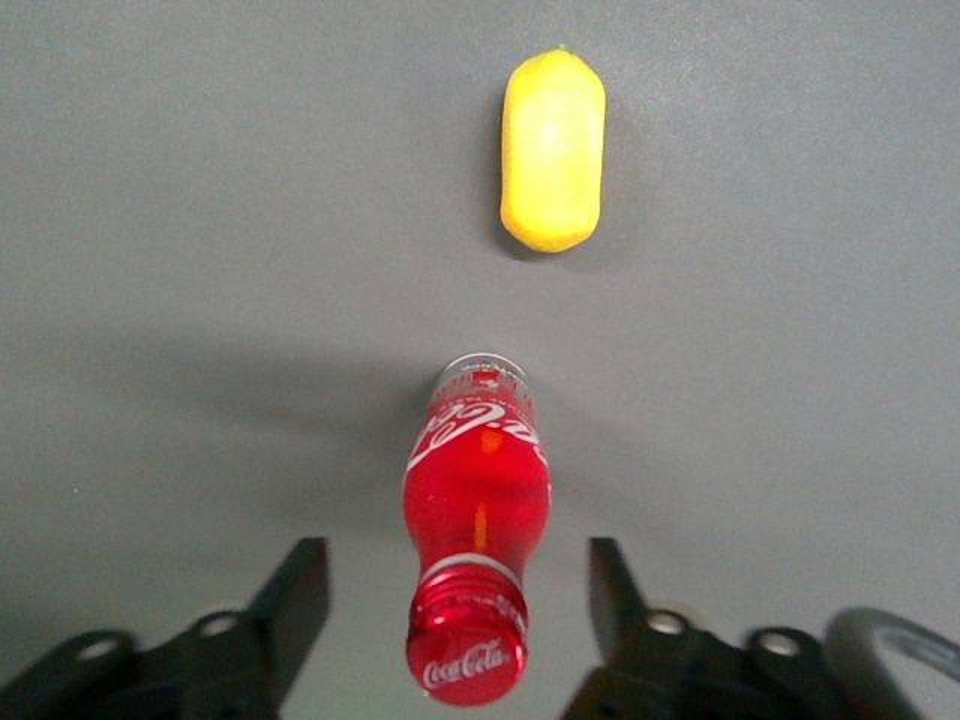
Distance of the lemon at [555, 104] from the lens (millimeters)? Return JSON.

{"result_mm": 229}

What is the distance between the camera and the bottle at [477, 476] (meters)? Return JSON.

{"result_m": 0.176}

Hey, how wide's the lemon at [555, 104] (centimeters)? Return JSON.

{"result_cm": 4.1}

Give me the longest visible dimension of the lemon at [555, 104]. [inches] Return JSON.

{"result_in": 3.2}

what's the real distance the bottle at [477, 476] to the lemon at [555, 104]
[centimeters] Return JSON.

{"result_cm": 15.0}

